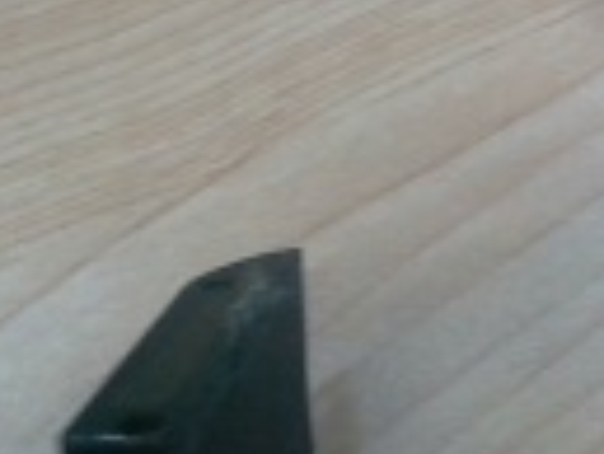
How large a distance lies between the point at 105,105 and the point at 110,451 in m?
0.075

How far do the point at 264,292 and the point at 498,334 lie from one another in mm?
35

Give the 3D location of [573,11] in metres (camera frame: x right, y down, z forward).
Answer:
(0.036, -0.028, 0.131)

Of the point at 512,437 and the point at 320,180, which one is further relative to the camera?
the point at 320,180

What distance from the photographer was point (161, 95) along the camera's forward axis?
134 mm

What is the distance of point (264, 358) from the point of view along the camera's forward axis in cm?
8.2

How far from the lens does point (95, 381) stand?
0.376 ft

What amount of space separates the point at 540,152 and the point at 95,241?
5.3 centimetres

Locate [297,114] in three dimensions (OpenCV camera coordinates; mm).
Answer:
(0, -14, 129)

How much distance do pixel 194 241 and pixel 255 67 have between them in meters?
0.026

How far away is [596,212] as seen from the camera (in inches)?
4.55

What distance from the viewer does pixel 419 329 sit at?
0.366ft

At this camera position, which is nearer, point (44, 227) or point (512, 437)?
point (512, 437)

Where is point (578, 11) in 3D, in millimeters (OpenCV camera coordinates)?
(36, -28, 131)

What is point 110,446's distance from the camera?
0.067 m

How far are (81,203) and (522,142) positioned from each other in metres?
0.053

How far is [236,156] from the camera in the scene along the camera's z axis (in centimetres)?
12.7

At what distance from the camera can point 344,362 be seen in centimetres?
11.1

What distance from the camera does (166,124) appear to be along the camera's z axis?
131mm

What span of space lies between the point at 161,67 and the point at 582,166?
55 millimetres
